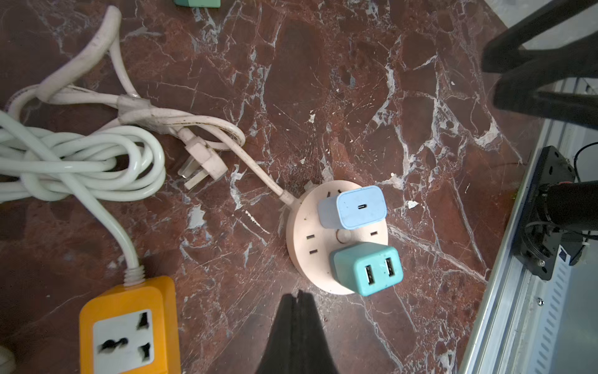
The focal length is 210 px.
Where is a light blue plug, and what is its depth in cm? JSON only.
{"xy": [353, 209], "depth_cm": 16.0}
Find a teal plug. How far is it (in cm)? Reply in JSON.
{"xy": [366, 264], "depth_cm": 15.2}
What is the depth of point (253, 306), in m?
0.20
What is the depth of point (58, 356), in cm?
15.5
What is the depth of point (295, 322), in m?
0.08
